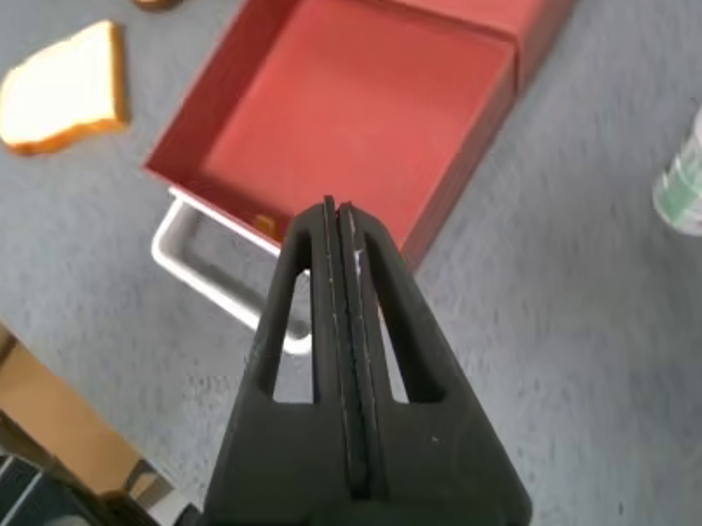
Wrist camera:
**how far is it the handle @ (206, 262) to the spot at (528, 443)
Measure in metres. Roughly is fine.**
approx. 0.25 m

